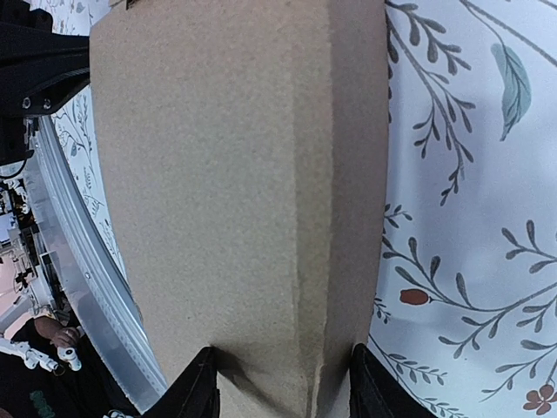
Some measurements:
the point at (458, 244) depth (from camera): 3 inches
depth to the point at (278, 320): 3 inches
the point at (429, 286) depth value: 4 inches
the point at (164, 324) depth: 4 inches
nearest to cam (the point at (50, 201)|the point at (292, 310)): The point at (292, 310)
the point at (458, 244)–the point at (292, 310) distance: 2 inches
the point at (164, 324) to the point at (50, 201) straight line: 20 inches
